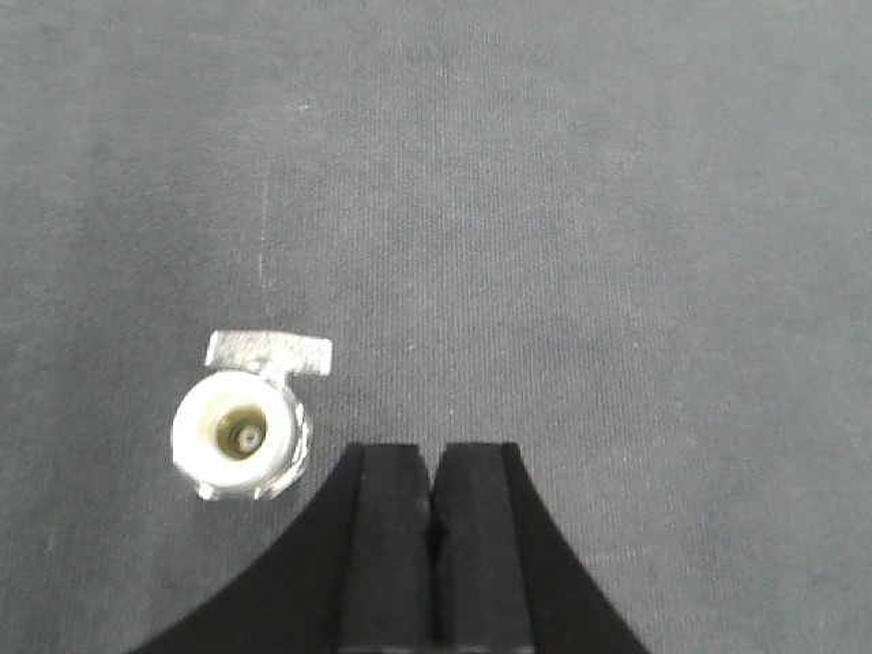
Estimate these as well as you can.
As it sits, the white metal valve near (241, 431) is 3.5 inches tall.
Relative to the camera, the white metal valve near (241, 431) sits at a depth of 9.4 inches.
